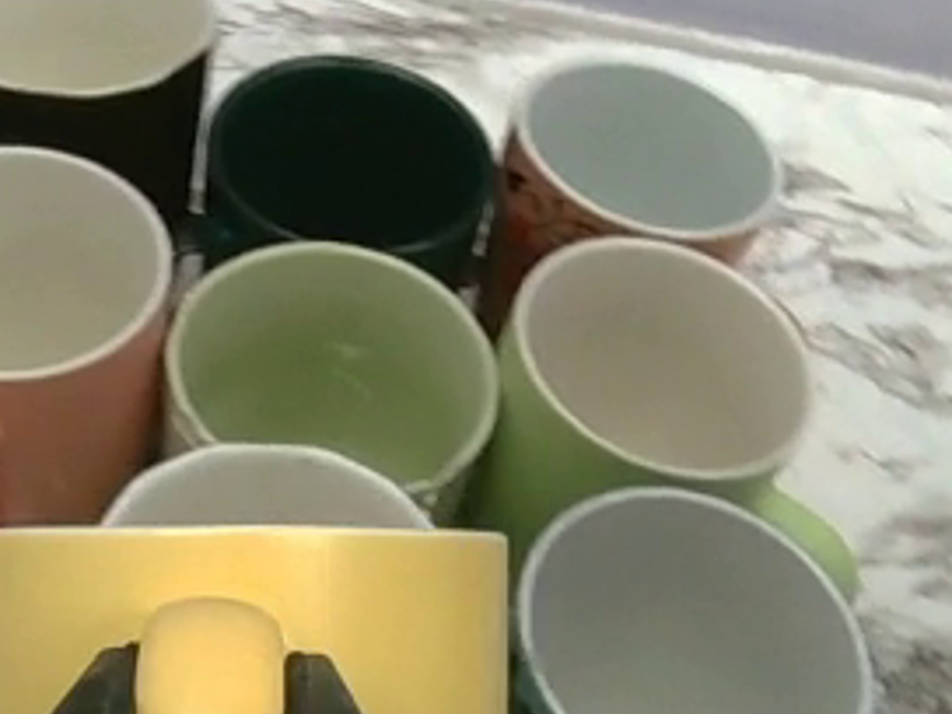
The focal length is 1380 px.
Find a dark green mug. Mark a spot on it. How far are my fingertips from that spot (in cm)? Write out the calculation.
Where the fingertips would meet: pixel (218, 685), depth ≈ 14.9 cm
Dark green mug: pixel (327, 145), depth ≈ 44.6 cm
Forward = object depth - fingertip depth = 44.6 - 14.9 = 29.7 cm
Right of the fingertips ≈ 2.2 cm
Down from the fingertips ≈ -13.8 cm
Distance = sqrt(forward^2 + right^2 + down^2) = sqrt(29.7^2 + 2.2^2 + (-13.8)^2) = 32.8 cm
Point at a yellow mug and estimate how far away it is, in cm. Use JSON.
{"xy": [404, 607], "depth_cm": 16.1}
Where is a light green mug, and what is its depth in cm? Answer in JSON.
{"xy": [656, 369], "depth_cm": 39.2}
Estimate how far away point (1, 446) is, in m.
0.344
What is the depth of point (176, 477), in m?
0.303
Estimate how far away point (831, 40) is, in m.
0.625
